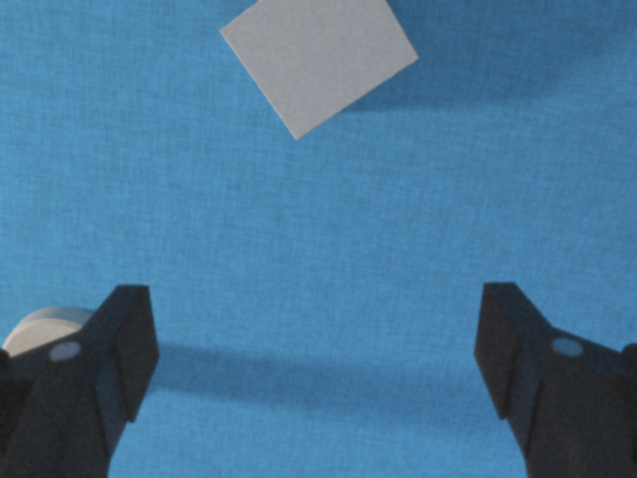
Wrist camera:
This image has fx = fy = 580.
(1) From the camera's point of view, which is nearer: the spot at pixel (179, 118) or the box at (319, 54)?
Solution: The box at (319, 54).
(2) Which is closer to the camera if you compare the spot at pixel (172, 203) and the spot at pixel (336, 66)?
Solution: The spot at pixel (336, 66).
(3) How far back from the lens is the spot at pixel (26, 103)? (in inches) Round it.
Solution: 15 inches.
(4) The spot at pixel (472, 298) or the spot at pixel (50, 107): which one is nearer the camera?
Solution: The spot at pixel (50, 107).
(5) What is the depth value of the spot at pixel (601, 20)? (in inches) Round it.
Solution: 14 inches.
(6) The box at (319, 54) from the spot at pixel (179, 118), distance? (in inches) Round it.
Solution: 5 inches.
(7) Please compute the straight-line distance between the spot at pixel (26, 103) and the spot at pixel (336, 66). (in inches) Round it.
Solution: 8 inches.
